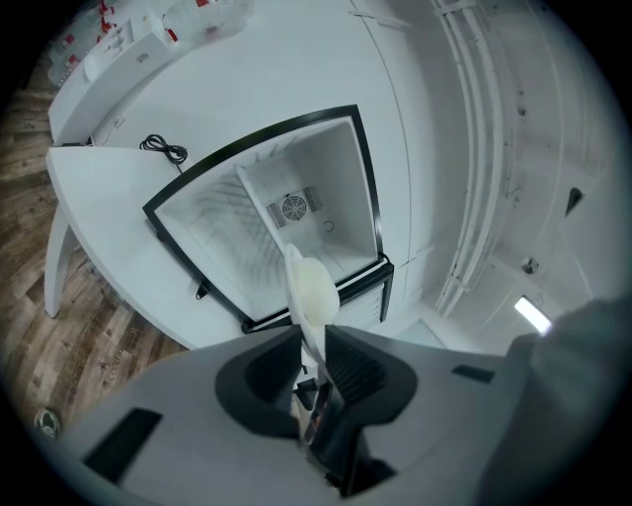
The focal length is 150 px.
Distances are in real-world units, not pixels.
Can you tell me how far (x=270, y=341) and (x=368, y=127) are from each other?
1185 millimetres

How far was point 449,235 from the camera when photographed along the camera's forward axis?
170.8 centimetres

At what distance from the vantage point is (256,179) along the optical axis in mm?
401

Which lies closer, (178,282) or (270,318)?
(178,282)

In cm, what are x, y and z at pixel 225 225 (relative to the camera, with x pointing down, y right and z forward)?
(-8.3, -28.6, 42.8)

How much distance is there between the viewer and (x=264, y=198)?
1.435 feet

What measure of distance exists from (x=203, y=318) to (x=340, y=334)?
0.34 meters

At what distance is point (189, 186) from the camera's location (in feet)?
0.66

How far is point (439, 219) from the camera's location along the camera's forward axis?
1.47m

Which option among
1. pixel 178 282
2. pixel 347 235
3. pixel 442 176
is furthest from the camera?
pixel 442 176

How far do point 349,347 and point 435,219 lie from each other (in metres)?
1.99

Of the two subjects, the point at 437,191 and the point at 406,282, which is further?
the point at 406,282

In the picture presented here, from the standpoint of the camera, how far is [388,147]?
0.89 metres

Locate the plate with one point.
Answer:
(312, 290)

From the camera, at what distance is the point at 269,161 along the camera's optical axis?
38.6 centimetres

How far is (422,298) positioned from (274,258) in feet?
9.84

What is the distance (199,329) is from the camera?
0.26 meters

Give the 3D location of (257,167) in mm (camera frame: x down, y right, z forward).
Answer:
(-245, -170, 383)
